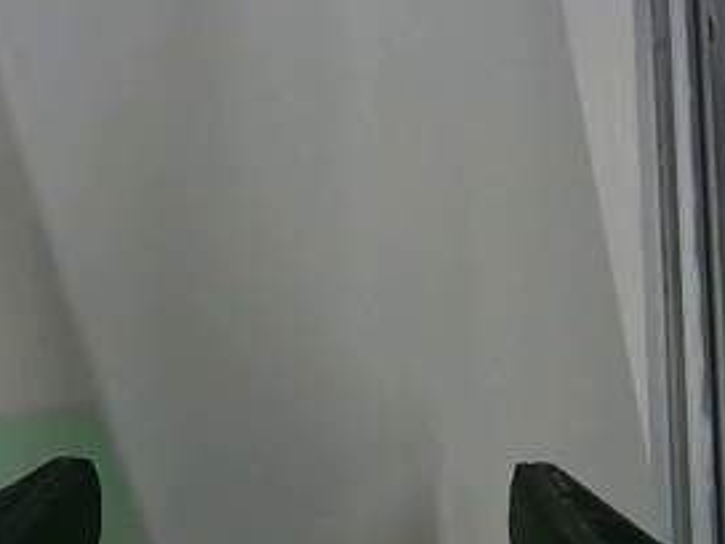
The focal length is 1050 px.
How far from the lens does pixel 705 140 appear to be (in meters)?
0.35

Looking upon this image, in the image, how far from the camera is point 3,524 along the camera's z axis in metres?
0.11

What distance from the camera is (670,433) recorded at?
326 mm

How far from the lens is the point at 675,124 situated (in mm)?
348

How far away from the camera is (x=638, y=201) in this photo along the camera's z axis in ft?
1.10

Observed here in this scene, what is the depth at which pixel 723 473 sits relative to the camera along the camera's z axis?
13.09 inches

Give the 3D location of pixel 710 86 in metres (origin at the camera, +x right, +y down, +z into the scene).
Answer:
(0.117, -0.062, 0.359)

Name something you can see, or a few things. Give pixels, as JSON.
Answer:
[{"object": "grey sheet", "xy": [337, 252]}]

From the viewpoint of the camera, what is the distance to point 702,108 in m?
0.35

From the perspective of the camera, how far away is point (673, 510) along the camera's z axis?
32.2 cm
